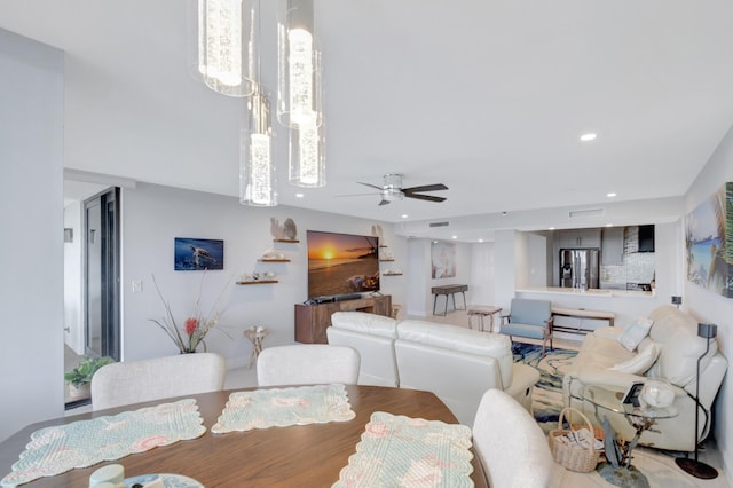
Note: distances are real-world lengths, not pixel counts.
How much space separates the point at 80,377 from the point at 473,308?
5750 mm

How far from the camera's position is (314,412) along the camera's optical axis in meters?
1.35

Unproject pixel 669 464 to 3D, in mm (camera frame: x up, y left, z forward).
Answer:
(-1566, -2152, 2350)

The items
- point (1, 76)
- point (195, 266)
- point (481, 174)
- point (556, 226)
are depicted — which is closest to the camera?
point (1, 76)

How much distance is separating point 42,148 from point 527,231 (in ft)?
24.1

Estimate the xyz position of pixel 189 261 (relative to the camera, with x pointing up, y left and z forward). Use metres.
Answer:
(-0.22, 2.24, 4.18)

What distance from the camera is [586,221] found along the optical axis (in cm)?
533

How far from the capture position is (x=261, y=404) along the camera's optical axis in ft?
4.68

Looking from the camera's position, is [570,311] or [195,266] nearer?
[195,266]

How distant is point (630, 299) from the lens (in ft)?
18.2

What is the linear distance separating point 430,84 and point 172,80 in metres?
1.33

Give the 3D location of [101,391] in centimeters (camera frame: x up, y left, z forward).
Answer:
(-67, 120, 150)

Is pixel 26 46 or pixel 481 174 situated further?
pixel 481 174

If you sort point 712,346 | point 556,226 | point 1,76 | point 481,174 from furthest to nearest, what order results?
point 556,226 > point 481,174 > point 712,346 > point 1,76

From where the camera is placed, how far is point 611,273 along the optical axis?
26.3 feet

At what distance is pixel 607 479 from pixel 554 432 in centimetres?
37

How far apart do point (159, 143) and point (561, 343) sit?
6.48 m

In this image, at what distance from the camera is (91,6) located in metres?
1.20

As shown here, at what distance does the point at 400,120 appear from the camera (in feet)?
7.17

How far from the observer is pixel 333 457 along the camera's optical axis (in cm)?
104

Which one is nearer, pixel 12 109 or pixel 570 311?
pixel 12 109

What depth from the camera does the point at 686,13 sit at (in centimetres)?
120

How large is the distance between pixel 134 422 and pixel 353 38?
1729 mm
